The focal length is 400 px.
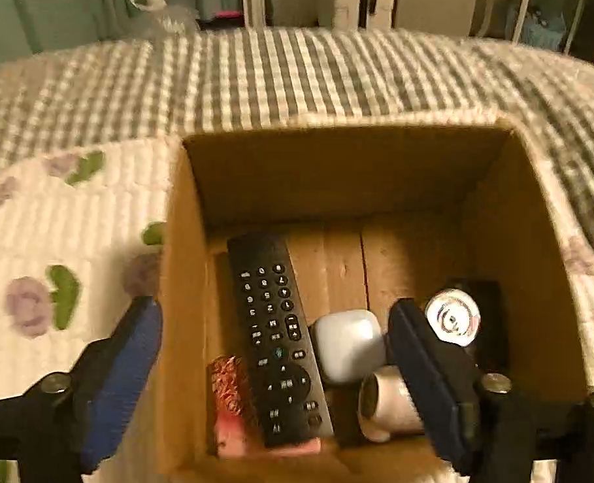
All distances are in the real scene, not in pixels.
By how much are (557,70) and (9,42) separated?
150.3 cm

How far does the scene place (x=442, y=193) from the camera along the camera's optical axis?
0.986 ft

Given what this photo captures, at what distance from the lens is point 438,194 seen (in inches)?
11.82

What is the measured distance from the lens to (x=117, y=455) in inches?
8.86

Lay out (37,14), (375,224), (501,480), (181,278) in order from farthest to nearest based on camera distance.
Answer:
(37,14)
(375,224)
(181,278)
(501,480)

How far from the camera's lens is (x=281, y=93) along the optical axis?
1.280 ft

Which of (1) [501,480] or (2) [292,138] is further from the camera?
(2) [292,138]

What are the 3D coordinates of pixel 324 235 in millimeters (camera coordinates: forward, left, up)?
(316, -21, 4)

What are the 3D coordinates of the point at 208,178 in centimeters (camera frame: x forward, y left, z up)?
(25.6, 5.8, 4.1)

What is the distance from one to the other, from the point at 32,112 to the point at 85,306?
251mm

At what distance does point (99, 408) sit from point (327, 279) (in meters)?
0.239

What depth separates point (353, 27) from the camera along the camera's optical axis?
62.14 inches

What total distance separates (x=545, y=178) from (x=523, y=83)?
0.147 m

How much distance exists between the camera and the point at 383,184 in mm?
284

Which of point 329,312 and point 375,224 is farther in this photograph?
point 375,224

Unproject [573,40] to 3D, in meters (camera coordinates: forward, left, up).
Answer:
(1.849, -1.776, 1.189)

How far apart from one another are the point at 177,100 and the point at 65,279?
0.218 m

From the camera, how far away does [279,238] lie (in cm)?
29.2

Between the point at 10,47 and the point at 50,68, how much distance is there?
98.0 cm

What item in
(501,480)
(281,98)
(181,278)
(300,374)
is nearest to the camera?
(501,480)

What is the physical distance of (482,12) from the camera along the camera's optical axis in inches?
69.71

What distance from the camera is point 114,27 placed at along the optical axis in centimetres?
182.8

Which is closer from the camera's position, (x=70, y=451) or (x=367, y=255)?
(x=70, y=451)
